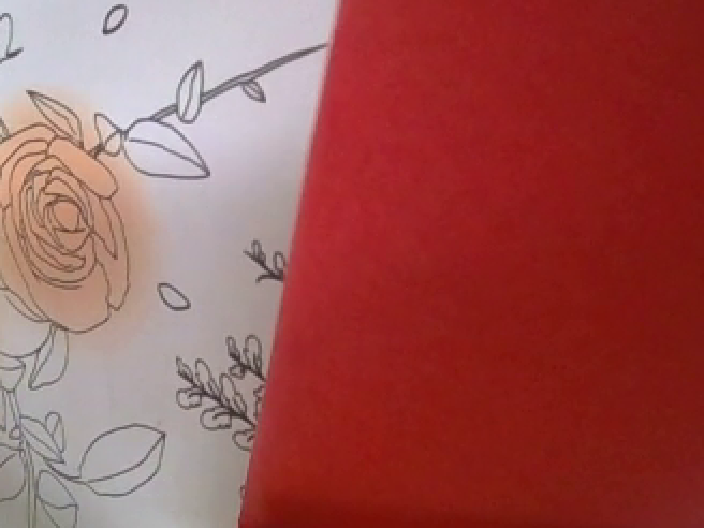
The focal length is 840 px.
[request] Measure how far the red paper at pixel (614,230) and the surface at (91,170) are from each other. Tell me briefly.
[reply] Best guess: 57 mm.
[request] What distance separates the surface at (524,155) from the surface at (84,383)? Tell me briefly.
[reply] approx 66 mm
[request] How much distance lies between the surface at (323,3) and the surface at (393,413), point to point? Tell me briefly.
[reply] ~36 mm
